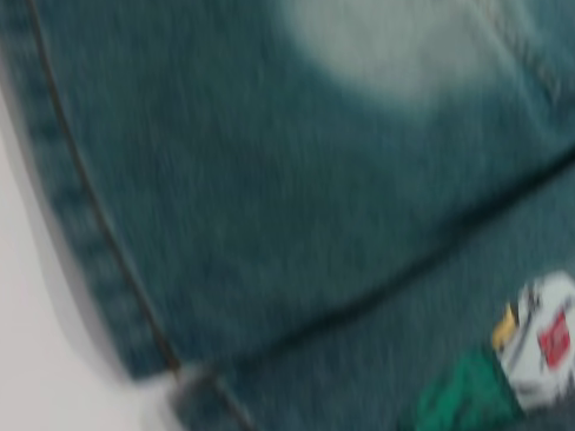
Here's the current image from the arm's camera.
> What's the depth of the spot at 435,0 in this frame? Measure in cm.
Approximately 33.6 centimeters
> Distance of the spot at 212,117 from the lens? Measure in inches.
Approximately 10.1 inches
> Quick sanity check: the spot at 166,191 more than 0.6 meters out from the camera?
No
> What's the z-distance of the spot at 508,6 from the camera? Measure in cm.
Approximately 36.4 centimeters
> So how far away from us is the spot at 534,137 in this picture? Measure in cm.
Approximately 34.5 centimeters
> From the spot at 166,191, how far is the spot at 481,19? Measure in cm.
Approximately 19.4 centimeters
